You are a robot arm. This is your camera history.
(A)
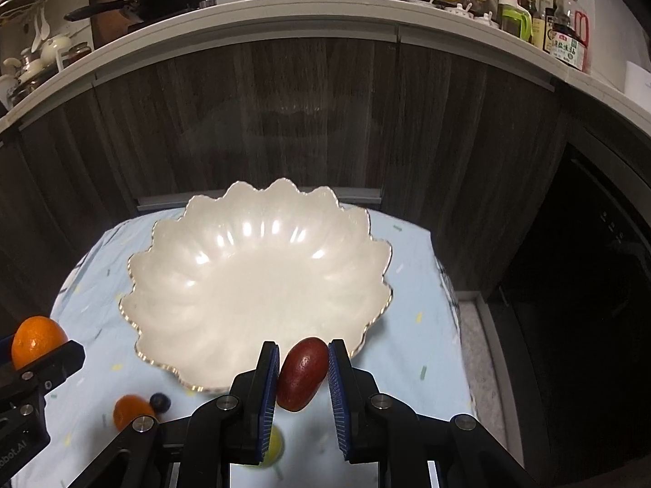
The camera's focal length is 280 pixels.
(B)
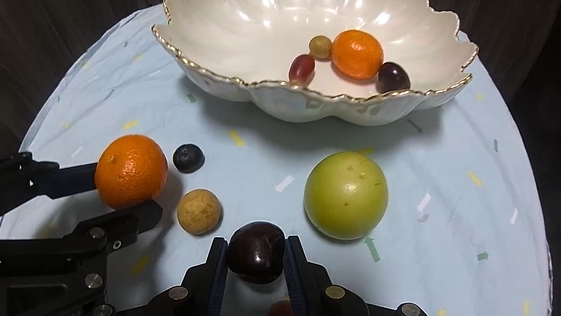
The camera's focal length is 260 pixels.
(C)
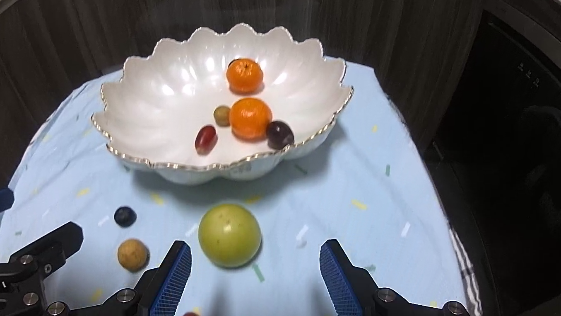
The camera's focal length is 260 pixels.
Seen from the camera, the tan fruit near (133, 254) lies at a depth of 185 millimetres.
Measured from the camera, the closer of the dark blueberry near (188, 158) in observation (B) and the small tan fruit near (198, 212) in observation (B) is the small tan fruit.
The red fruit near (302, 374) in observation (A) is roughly 17 millimetres across.
